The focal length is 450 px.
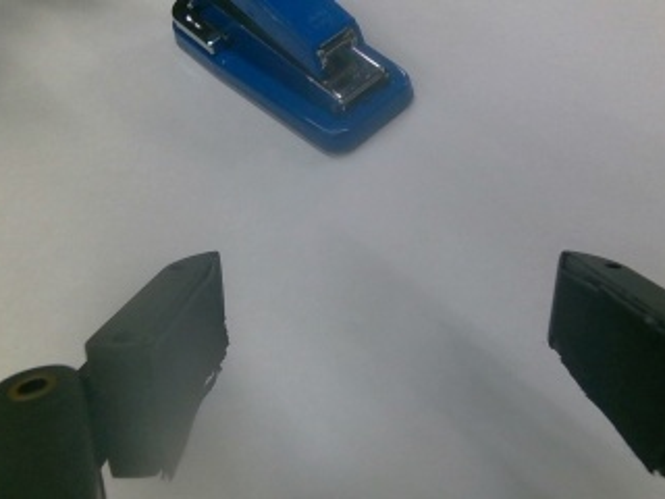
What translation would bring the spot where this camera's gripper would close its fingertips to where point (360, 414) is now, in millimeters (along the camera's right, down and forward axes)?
(-4, 44, 25)

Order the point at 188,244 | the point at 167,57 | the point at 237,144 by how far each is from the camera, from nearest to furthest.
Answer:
the point at 188,244, the point at 237,144, the point at 167,57

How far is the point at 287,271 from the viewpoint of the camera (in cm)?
16.4

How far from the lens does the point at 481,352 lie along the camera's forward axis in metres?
0.139

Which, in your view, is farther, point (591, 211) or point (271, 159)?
point (271, 159)

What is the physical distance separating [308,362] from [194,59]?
167 millimetres

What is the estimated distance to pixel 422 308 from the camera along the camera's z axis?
0.488 ft

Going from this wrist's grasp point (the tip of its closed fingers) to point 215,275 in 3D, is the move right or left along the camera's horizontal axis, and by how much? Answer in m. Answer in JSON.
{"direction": "left", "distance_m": 0.036}

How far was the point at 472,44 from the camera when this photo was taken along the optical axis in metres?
0.201

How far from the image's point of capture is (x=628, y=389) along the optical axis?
7.2 cm

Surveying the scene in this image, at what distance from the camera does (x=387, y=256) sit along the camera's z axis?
0.160m

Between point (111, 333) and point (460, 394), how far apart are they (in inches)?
4.04

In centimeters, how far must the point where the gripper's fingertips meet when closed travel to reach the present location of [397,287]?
4.3

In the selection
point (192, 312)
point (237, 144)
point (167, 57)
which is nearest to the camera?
point (192, 312)

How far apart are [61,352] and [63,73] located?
0.157m

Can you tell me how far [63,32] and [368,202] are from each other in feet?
0.710

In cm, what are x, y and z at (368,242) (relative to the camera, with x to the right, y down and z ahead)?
(1.3, -0.3, 16.4)

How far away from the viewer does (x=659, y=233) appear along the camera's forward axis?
0.480 ft

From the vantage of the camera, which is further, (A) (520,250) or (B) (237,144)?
(B) (237,144)

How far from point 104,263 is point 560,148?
181 millimetres

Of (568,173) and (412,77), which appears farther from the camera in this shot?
(412,77)

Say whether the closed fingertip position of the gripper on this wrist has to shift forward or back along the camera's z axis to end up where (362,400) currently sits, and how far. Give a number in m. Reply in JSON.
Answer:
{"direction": "forward", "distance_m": 0.027}

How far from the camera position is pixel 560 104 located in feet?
0.583

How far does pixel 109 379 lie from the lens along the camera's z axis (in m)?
0.064

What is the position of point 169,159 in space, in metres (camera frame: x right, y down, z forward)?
(-0.071, -0.040, 0.200)

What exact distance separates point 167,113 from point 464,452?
188 millimetres

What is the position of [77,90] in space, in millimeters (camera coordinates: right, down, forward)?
(-130, -81, 233)
